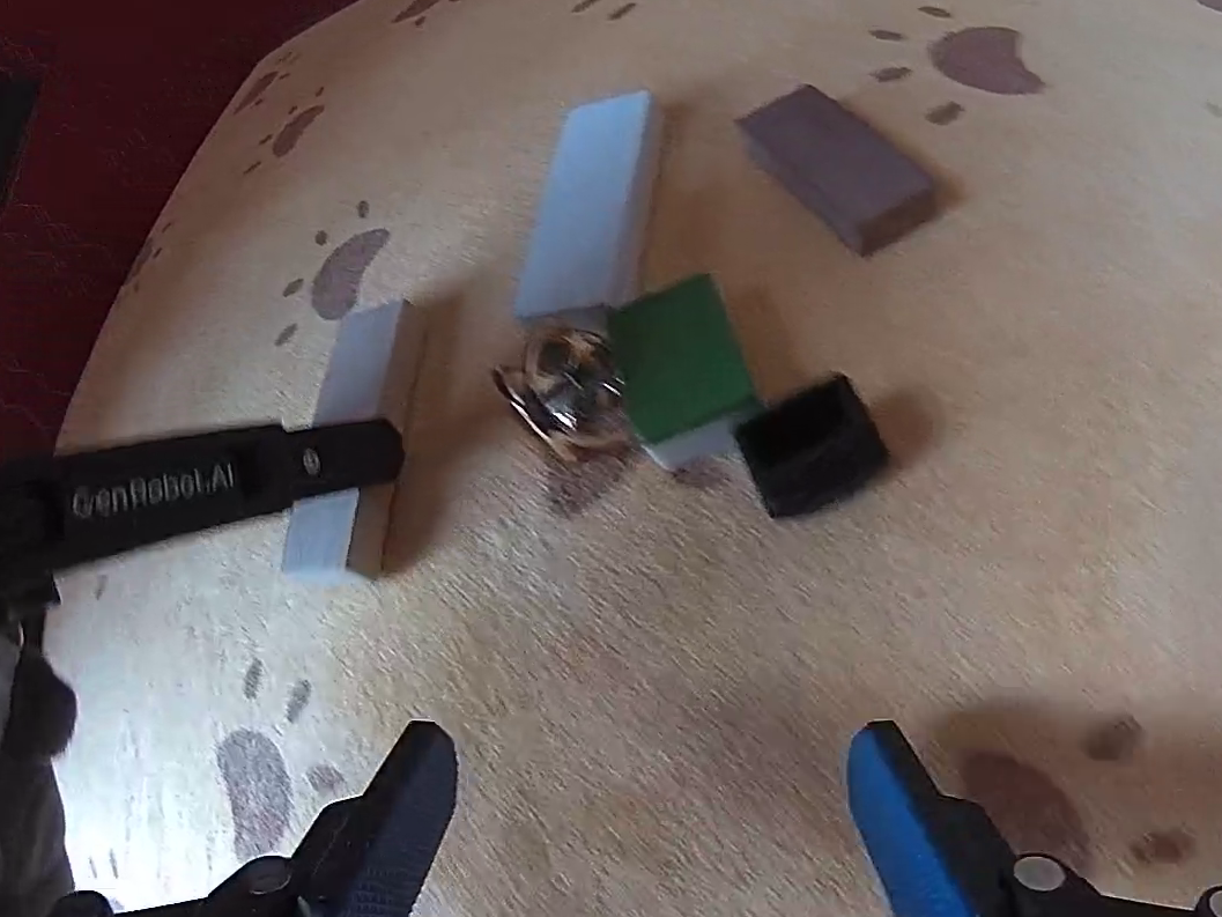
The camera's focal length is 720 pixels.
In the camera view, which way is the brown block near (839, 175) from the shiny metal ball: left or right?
right
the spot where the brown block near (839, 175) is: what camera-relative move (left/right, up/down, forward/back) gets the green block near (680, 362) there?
4.3 cm right, 5.5 cm up and 0.7 cm forward
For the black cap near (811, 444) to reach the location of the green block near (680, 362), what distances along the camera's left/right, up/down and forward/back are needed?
2.5 cm left, 2.1 cm up and 1.9 cm forward
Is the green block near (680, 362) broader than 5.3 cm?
no
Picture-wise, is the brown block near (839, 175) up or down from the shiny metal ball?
up
